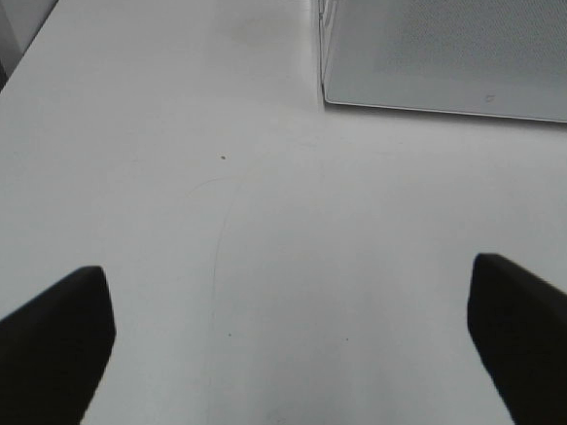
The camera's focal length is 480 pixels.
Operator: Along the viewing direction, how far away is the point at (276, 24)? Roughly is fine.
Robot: around 66 centimeters
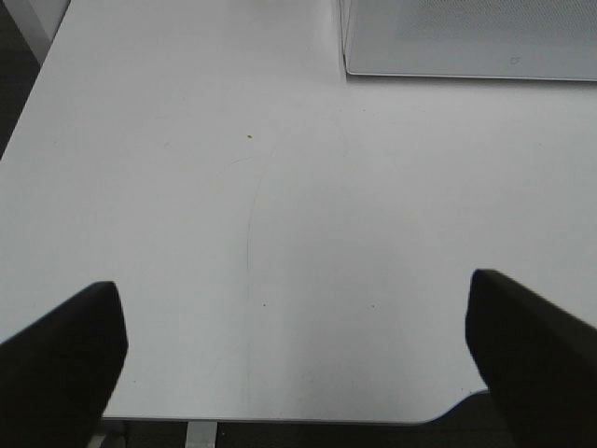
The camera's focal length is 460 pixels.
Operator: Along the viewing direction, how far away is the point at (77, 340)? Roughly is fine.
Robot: around 10 centimeters
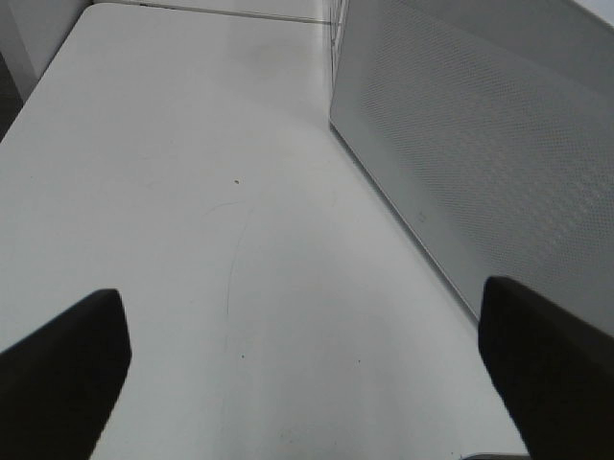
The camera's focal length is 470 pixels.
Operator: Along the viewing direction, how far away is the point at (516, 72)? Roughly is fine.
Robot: around 30 centimeters
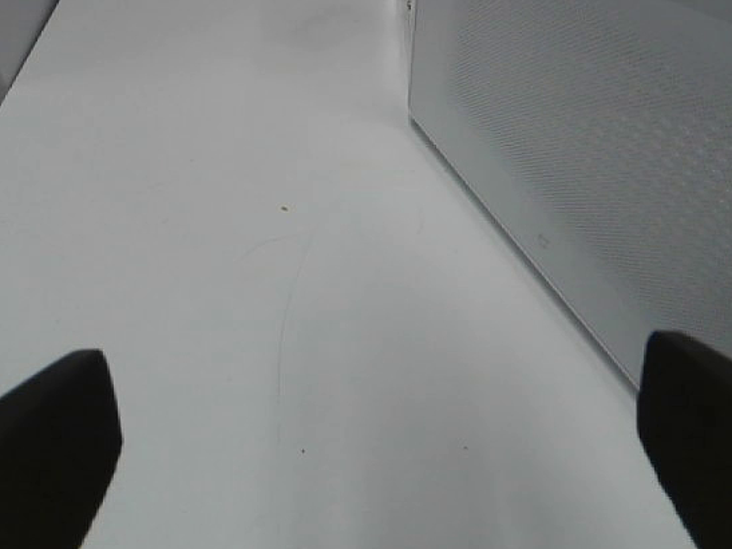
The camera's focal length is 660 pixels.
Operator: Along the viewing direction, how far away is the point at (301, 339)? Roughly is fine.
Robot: around 42 centimeters
